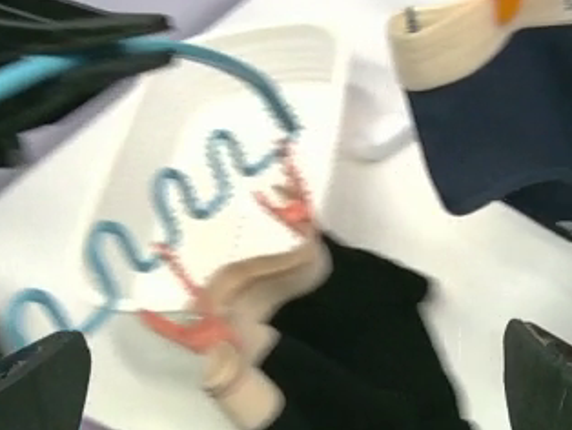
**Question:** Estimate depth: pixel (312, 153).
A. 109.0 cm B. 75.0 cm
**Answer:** B.

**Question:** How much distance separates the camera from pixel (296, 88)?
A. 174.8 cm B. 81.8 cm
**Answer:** B.

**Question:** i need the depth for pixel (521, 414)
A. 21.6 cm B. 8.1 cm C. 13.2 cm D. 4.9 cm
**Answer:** C.

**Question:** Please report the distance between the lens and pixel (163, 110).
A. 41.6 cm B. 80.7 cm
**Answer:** B.

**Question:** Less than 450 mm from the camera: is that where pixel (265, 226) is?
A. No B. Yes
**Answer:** A.

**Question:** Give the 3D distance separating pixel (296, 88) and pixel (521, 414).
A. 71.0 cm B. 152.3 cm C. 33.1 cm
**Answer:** A.

